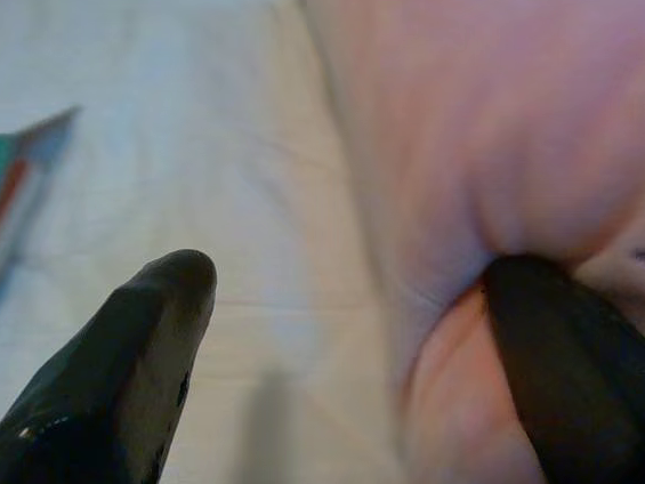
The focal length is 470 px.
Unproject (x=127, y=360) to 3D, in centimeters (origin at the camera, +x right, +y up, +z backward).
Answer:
(-2.6, -1.6, -6.3)

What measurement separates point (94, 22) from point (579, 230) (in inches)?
15.86

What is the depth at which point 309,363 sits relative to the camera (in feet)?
0.597

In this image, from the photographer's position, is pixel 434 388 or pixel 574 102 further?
pixel 434 388

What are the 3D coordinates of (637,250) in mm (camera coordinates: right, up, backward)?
(48, -1, -73)

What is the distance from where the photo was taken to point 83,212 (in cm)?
23.0

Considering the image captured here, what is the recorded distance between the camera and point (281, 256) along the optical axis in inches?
8.28

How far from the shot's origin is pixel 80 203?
0.234m

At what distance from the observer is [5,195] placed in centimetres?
21.4

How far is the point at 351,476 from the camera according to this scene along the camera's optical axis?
0.161 meters

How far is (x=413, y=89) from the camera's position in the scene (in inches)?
4.27

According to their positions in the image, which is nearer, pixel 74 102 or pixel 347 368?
pixel 347 368

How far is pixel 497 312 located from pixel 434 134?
3.8 centimetres

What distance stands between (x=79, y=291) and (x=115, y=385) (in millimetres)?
163

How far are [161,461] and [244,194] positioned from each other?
6.70 inches

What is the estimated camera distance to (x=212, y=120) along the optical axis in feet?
0.894

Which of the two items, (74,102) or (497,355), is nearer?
(497,355)

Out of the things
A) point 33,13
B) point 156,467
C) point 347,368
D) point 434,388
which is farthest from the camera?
point 33,13

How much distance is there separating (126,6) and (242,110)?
19.3cm

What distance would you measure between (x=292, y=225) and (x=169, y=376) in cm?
14.9

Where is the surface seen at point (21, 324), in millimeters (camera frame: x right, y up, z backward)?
(-125, -35, -192)

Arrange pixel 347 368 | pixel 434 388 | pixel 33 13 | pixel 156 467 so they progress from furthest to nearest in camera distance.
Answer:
pixel 33 13 > pixel 347 368 > pixel 434 388 > pixel 156 467

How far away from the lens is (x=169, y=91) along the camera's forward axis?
0.959ft
